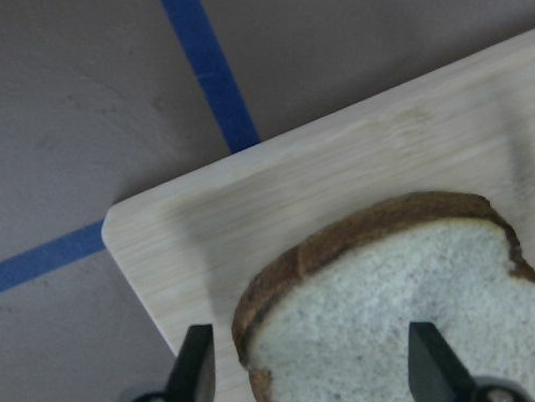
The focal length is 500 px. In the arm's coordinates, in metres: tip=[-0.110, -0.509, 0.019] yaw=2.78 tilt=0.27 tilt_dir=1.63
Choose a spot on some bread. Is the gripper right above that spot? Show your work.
Bread: at (321, 320)
Where the gripper would land: (310, 351)
Gap right in the picture: about 0.003 m
Gap up in the picture: about 0.015 m
Picture right, in the arm's axes = (cos(yaw), sin(yaw)) = (cos(2.78), sin(2.78)) = (-0.935, 0.354)
Picture up, in the arm's axes = (-sin(yaw), cos(yaw)) = (-0.354, -0.935)
Move = gap right * picture right + gap up * picture up = 0.003 * (-0.935, 0.354) + 0.015 * (-0.354, -0.935) = (-0.008, -0.013) m
Target = tip + move = (-0.110, -0.509) + (-0.008, -0.013) = (-0.118, -0.522) m
Length of the move = sqrt((-0.008)^2 + (-0.013)^2) = 0.015 m
Lined up (within 0.02 m)? 0.015 < 0.02, so yes
